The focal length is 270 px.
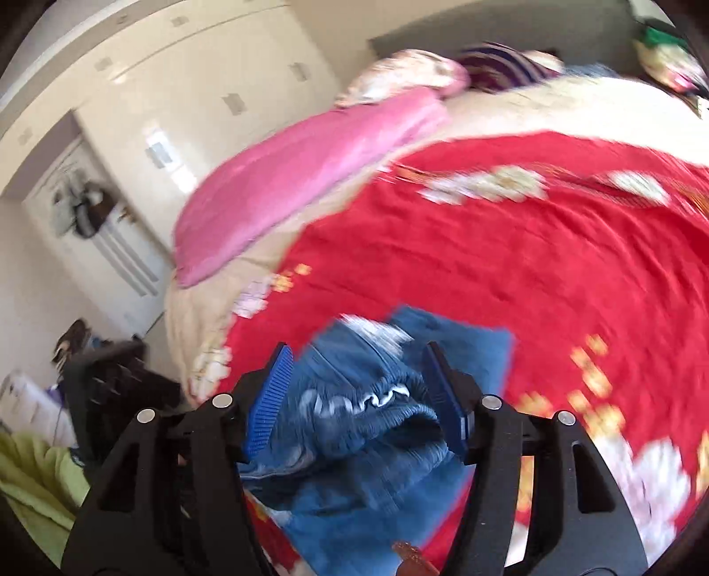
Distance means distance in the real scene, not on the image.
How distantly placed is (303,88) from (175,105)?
1.254m

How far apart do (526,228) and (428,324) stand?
0.172 metres

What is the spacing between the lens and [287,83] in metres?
2.058

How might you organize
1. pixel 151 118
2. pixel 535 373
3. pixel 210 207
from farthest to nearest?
pixel 151 118 > pixel 210 207 > pixel 535 373

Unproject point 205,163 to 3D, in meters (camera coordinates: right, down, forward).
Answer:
(-1.225, -0.993, 1.859)

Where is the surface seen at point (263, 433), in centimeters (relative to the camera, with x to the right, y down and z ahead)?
(-3.0, 5.0, 7.8)

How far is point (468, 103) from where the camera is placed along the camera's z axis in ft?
3.001

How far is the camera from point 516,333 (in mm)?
200

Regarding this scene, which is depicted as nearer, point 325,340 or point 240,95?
point 325,340

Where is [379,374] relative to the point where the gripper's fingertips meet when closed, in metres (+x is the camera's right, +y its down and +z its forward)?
(0.018, 0.030, 0.063)

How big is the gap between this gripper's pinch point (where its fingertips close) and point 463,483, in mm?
121

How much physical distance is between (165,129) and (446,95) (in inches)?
80.11

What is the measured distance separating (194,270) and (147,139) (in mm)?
1753

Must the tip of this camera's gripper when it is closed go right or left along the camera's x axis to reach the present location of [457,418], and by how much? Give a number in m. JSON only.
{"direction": "right", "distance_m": 0.031}

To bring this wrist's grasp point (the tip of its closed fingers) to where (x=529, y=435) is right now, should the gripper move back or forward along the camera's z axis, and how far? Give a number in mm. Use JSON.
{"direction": "back", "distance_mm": 68}

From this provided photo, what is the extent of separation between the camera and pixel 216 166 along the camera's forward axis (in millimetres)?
1926

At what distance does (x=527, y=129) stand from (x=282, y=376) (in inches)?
29.33

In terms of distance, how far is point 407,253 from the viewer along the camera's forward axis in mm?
337

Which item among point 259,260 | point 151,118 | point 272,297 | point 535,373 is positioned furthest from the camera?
point 151,118

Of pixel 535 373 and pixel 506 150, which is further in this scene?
pixel 506 150

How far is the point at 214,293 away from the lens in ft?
1.939

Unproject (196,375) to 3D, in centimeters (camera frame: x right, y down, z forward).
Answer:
(-25.8, 15.1, 37.6)

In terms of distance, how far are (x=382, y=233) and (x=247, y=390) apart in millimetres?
332

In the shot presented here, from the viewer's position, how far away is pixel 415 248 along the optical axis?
334 mm

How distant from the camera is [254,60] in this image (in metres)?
1.780

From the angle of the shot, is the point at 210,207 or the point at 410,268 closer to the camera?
the point at 410,268

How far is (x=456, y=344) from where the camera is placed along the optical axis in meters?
0.193
